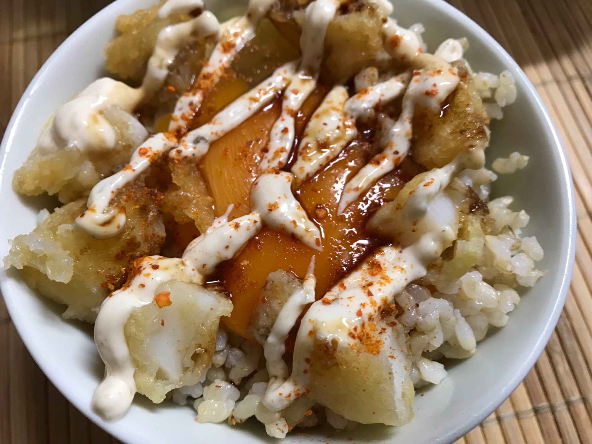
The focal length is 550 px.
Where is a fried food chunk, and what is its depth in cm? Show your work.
Pixel: (84, 254)
Endpoints: (25, 281), (160, 218)
Apparent size = √((160 - 25)² + (281 - 218)²) = 149 px
True size ≈ 3.6 cm
Depth = focal length · true size / apparent size = 550 · 3.6 / 149 = 13.3 cm
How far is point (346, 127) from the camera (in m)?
0.15
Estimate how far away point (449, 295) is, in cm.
14.6
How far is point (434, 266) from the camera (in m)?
0.14
